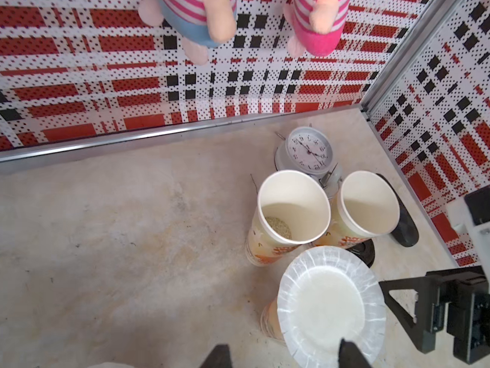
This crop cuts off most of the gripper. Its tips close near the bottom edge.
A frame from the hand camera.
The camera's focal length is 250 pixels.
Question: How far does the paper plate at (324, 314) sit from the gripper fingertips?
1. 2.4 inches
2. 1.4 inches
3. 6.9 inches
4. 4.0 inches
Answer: 3

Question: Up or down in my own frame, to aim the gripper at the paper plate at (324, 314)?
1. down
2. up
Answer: 1

